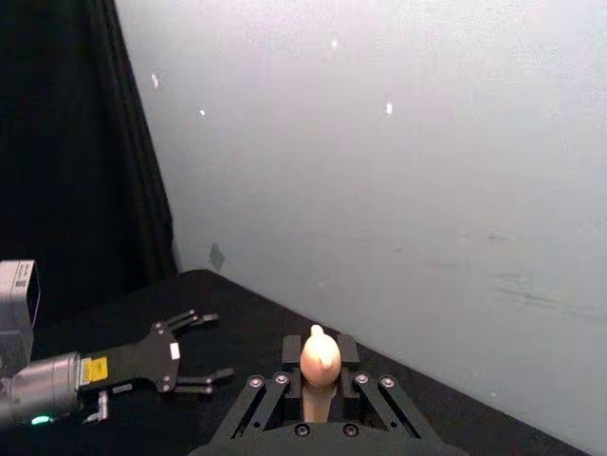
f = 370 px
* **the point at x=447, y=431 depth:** 42.8 cm
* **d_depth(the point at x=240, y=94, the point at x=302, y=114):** 8.7 cm
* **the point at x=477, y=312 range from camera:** 44.1 cm
